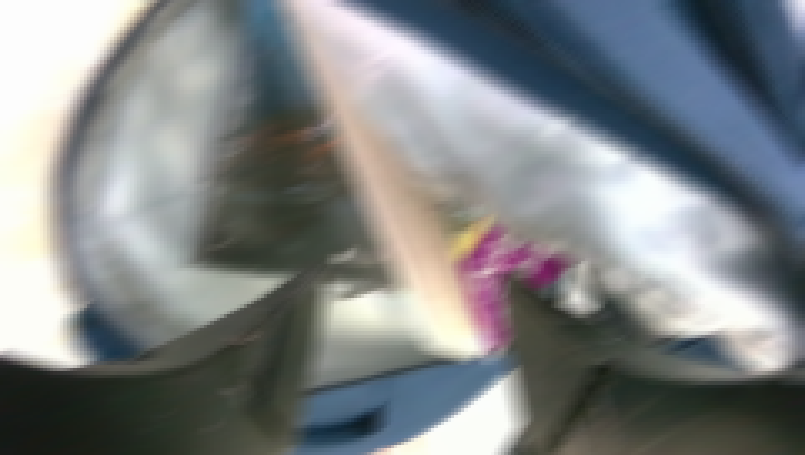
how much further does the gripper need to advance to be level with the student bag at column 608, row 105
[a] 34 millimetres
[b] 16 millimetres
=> a
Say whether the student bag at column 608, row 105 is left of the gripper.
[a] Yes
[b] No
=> b
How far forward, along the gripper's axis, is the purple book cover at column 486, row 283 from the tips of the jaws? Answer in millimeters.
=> 21 millimetres
